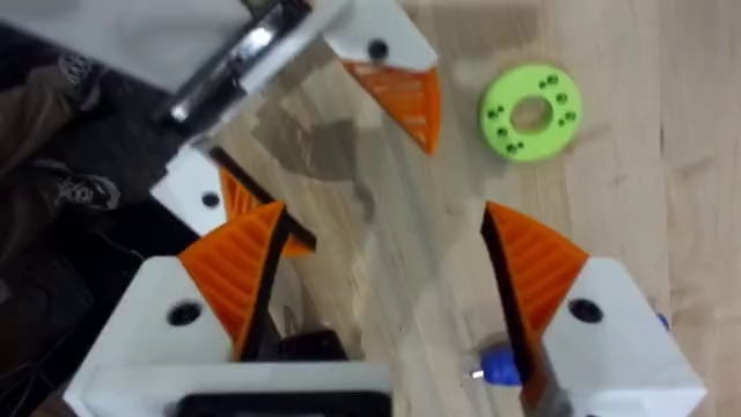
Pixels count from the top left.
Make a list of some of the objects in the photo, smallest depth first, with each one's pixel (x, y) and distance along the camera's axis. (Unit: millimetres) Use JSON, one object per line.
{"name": "black plastic part", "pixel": [250, 349], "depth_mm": 92}
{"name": "black plastic part", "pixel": [490, 233], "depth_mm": 130}
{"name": "black plastic part", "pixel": [220, 155], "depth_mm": 250}
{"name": "green plastic ring", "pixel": [552, 83], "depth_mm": 371}
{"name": "blue screwdriver", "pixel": [498, 367], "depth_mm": 475}
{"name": "black plastic part", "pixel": [321, 345], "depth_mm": 486}

